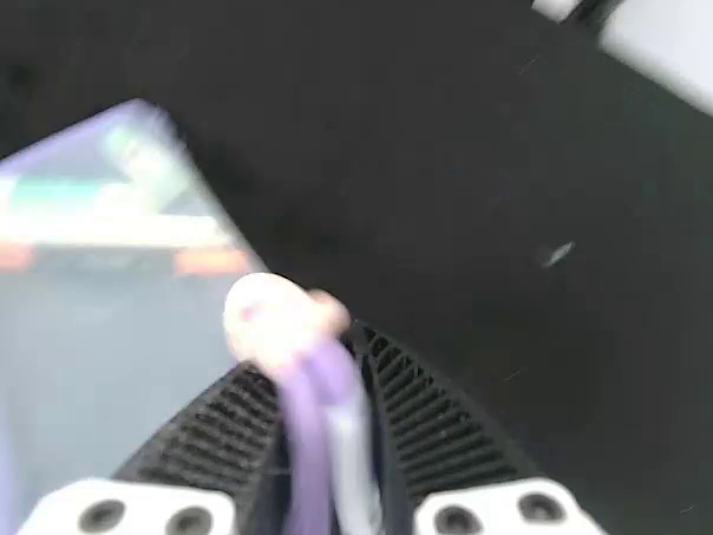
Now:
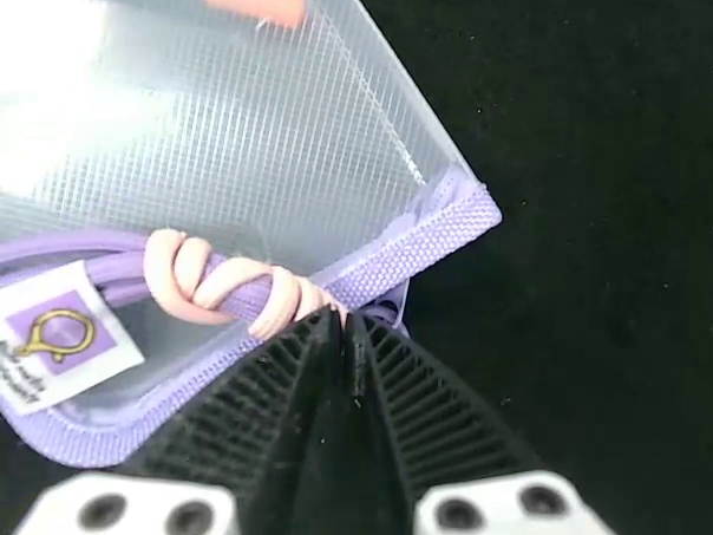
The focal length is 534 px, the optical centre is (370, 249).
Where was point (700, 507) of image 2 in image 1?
out of view
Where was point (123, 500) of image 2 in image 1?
on the gripper
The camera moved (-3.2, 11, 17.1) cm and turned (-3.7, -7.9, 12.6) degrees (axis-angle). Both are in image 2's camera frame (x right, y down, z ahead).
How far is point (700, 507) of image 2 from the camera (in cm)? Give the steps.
In image 1: out of view, so can't triangulate
Estimated depth: about 17.8 cm
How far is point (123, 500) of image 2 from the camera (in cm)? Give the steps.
In image 1: it moves with the camera, so can't triangulate
Estimated depth: about 7.7 cm
